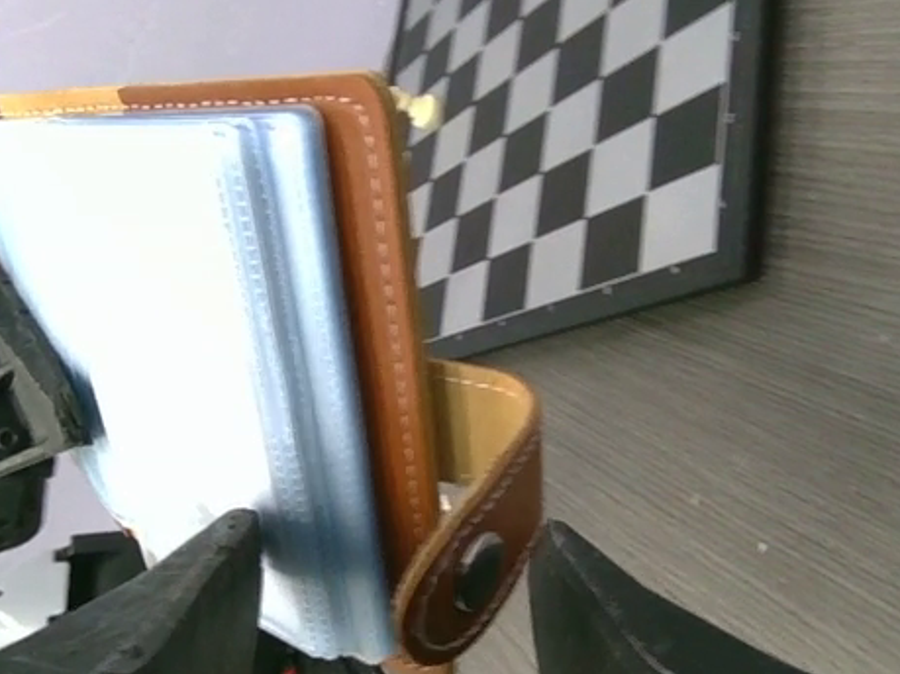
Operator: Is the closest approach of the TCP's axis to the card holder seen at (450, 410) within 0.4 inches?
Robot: no
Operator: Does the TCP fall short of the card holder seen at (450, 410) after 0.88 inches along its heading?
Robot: no
